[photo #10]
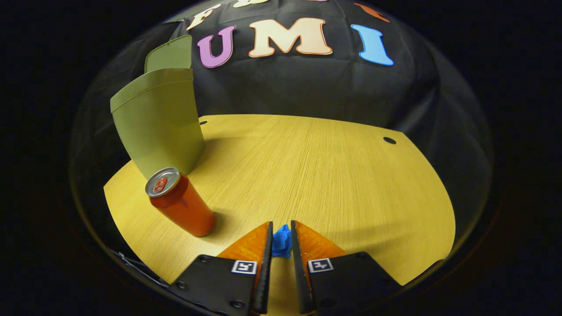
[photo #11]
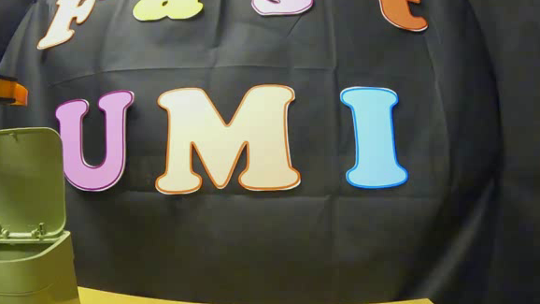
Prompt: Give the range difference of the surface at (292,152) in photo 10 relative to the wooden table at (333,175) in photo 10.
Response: roughly 7.9 cm

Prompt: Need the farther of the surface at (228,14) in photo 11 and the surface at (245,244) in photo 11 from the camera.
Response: the surface at (228,14) in photo 11

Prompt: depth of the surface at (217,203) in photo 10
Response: roughly 23.6 cm

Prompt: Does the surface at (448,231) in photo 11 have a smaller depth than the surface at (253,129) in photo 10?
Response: no

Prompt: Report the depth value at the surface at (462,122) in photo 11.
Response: roughly 75.7 cm

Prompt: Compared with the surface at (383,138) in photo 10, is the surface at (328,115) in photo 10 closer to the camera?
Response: no

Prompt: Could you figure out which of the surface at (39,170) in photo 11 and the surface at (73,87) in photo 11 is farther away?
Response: the surface at (73,87) in photo 11

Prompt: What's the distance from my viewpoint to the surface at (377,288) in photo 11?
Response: roughly 68.3 cm

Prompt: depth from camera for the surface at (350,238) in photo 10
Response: roughly 16.9 cm

